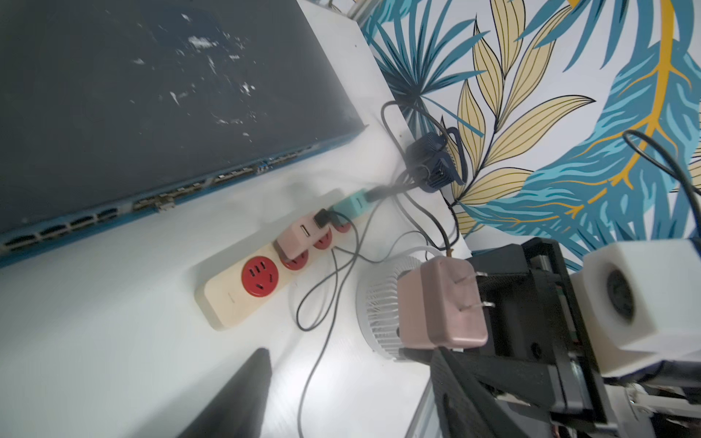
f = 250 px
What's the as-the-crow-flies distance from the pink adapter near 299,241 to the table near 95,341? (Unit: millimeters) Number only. 158
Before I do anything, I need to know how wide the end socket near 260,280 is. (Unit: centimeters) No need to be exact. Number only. 4
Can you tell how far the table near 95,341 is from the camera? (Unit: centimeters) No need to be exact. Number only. 17
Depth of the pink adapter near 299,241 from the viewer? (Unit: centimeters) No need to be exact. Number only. 23
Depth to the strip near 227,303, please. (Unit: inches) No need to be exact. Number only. 8
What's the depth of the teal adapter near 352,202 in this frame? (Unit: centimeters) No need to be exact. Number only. 29
